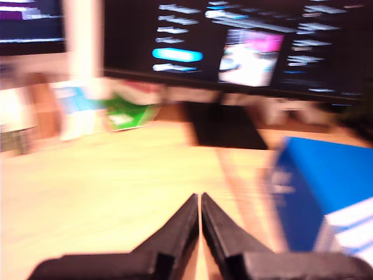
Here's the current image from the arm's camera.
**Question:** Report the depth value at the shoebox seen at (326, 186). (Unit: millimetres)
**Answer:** Close to 324 mm.

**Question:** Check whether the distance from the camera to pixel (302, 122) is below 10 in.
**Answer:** no

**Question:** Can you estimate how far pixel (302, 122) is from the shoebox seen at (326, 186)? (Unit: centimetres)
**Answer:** Just about 42.4 cm.

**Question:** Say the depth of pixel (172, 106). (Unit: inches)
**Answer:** Approximately 25.2 in.

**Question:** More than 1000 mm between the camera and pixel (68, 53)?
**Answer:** no

